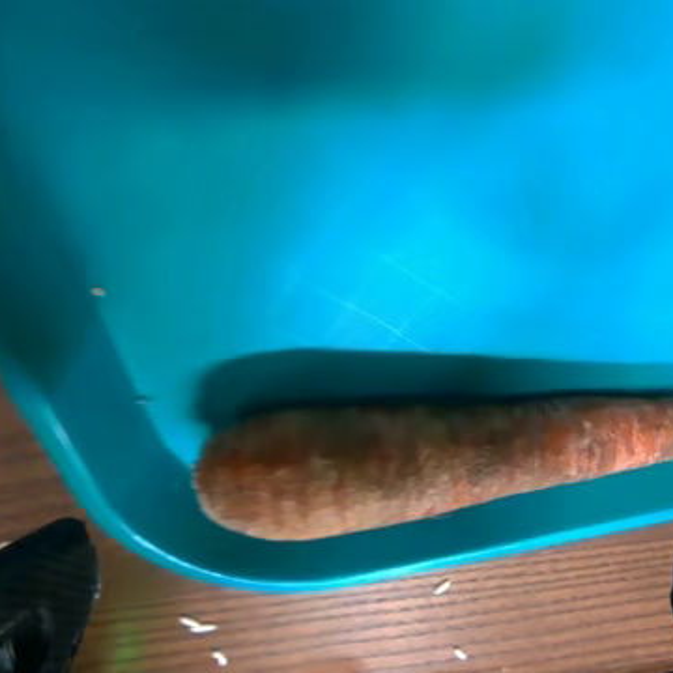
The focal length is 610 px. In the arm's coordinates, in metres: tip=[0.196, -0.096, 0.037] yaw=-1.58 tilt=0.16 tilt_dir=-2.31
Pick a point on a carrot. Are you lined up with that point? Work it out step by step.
Carrot: pixel (462, 458)
Where the gripper would land: (363, 419)
Gap right in the picture ~ 0.020 m
Gap up in the picture ~ -0.009 m
Picture right, in the arm's axes = (cos(yaw), sin(yaw)) = (cos(-1.58), sin(-1.58)) = (-0.009, -1.000)
Picture up, in the arm's axes = (-sin(yaw), cos(yaw)) = (1.000, -0.009)
Move = gap right * picture right + gap up * picture up = 0.020 * (-0.009, -1.000) + (-0.009) * (1.000, -0.009) = (-0.009, -0.020) m
Goal = tip + move = (0.196, -0.096) + (-0.009, -0.020) = (0.187, -0.116) m
Distance to move = sqrt((-0.009)**2 + (-0.020)**2) = 0.022 m
Lined up (within 0.02 m)? 0.022 >= 0.02, so no
